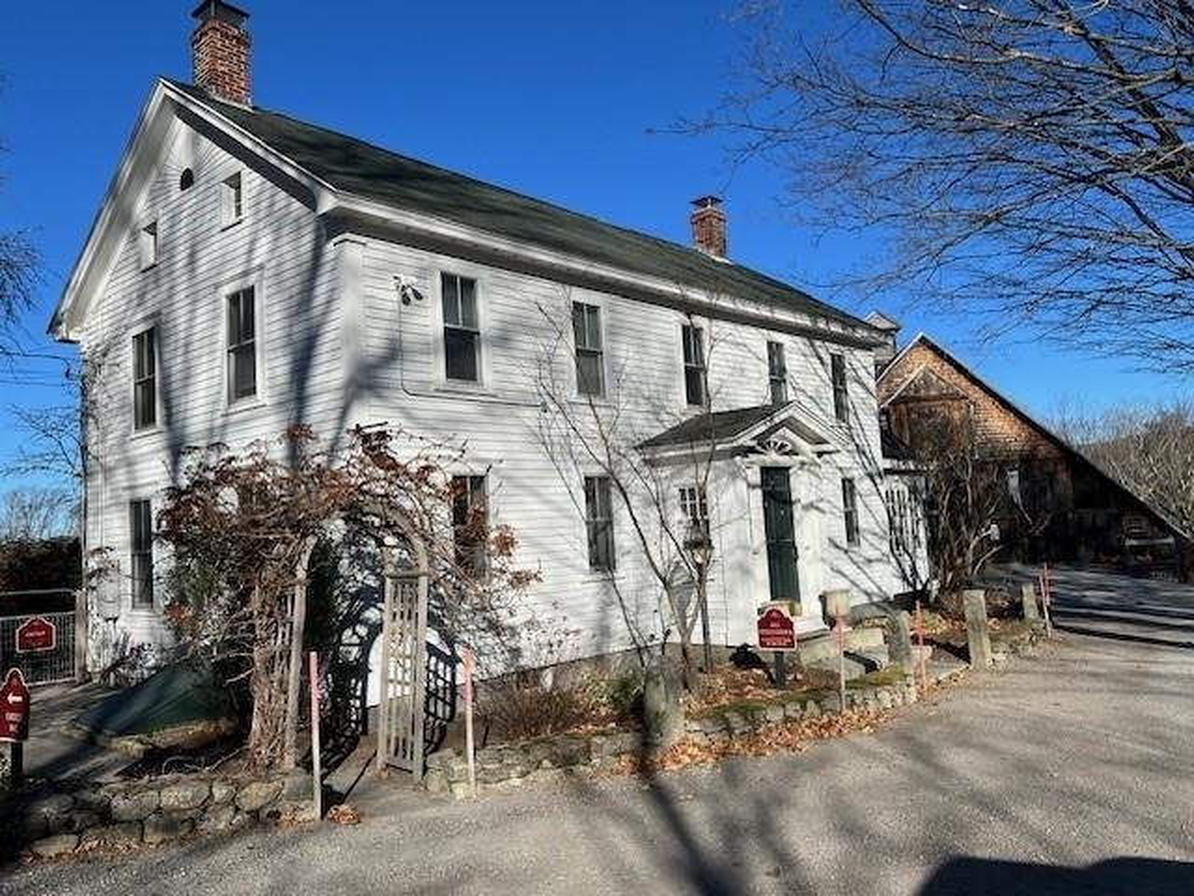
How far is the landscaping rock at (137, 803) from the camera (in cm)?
718.0
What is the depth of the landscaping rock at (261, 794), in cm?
749.6
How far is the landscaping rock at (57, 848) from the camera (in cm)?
689.6
